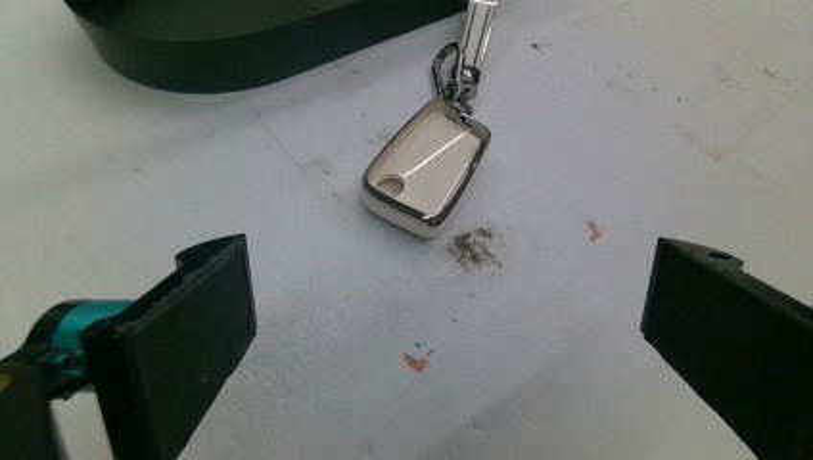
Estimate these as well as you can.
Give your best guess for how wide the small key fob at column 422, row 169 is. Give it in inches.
1.5 inches

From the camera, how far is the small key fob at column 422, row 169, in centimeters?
18.2 centimeters

